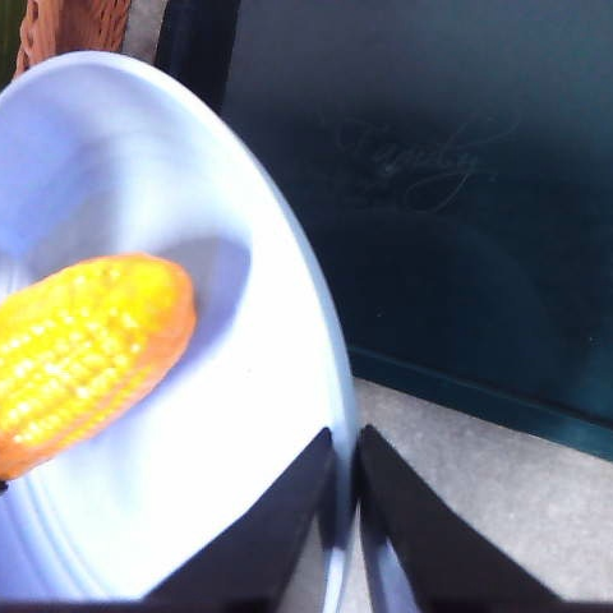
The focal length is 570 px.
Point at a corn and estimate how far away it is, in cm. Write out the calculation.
Position in the image: (74, 348)
Endpoints: (14, 295), (90, 436)
Size in pixels = √((90 - 14)² + (436 - 295)²) = 160 px
Physical size ≈ 4.9 cm
Depth = focal length × physical size / size in pixels = 570 × 4.9 / 160 = 17.5 cm
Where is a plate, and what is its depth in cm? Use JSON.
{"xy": [95, 158], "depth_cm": 18.1}
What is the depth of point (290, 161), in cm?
24.4
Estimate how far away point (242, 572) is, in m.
0.070
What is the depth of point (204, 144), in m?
0.142
